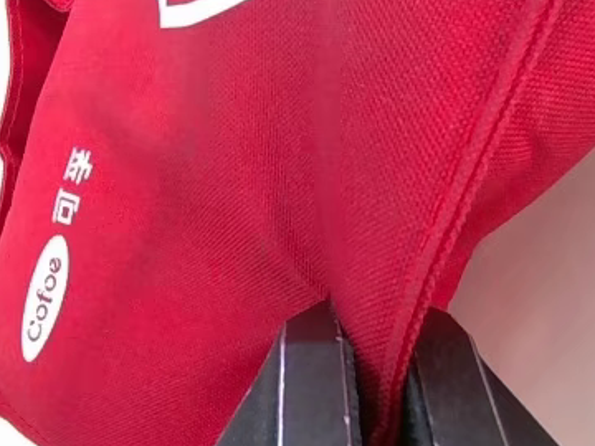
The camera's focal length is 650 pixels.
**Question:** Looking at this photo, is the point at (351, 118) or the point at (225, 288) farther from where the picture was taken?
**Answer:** The point at (225, 288) is deeper.

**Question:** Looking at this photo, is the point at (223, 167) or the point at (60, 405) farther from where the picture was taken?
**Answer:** The point at (60, 405) is deeper.

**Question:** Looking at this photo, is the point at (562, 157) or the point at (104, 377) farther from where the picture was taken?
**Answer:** The point at (104, 377) is deeper.

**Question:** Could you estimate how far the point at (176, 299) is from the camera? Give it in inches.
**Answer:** Somewhere near 4.6 inches.

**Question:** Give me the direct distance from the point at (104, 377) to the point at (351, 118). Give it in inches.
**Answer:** ~3.1 inches

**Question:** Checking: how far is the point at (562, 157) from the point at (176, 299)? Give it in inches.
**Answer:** That's roughly 2.7 inches.

